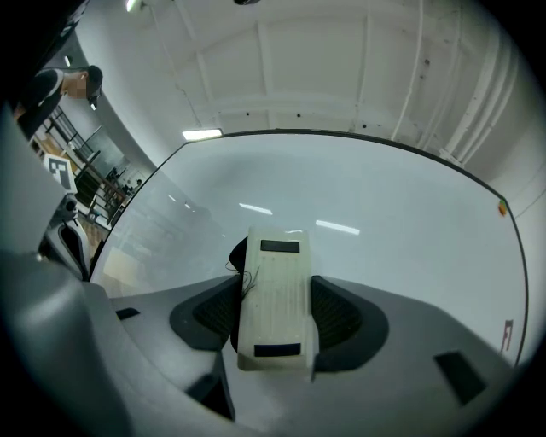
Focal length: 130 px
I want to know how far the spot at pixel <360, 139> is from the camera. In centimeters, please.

20.6 cm

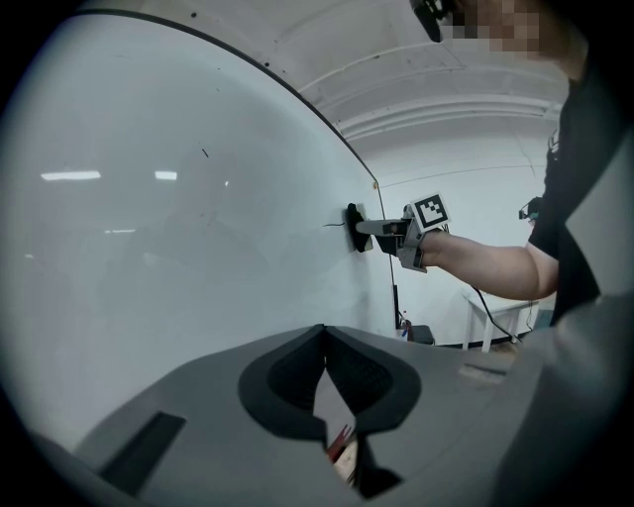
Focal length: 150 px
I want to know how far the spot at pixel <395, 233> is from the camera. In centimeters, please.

28.4 cm

